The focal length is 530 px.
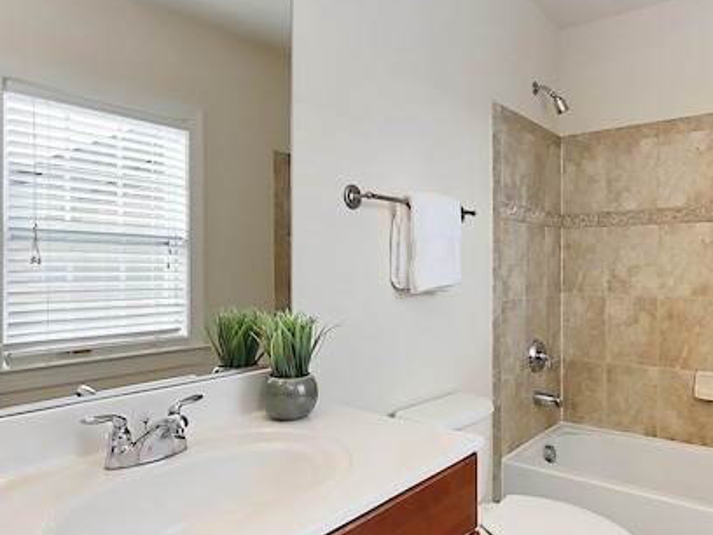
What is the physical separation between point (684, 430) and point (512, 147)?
1580mm

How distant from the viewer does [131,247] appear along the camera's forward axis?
1197 millimetres

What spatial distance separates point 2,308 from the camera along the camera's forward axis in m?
1.03

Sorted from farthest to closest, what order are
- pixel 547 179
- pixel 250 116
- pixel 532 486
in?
pixel 547 179 → pixel 532 486 → pixel 250 116

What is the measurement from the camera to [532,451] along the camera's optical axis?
2.37 m

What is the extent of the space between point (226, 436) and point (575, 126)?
2.40 meters

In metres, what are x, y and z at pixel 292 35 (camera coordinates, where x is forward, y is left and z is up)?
(1.46, 0.16, 0.61)

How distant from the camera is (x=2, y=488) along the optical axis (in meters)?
0.94

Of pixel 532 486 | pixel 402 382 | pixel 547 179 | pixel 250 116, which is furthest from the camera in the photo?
pixel 547 179

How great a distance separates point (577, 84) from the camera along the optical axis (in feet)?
8.94

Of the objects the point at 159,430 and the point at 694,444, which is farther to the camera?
the point at 694,444

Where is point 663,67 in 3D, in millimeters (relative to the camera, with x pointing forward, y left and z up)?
(2423, -1502, 982)

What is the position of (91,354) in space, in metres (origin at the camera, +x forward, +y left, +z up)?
(1.14, 0.52, -0.17)

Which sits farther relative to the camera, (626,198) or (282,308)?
(626,198)

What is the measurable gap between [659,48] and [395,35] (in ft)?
5.04

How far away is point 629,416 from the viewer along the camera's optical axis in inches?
98.1

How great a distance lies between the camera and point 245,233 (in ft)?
4.51

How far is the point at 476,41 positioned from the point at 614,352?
165 cm

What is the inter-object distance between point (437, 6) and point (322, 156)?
2.87 feet

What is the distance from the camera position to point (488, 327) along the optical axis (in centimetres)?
219

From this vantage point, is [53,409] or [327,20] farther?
[327,20]

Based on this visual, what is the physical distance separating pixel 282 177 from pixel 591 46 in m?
2.11

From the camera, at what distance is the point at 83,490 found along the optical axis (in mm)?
917
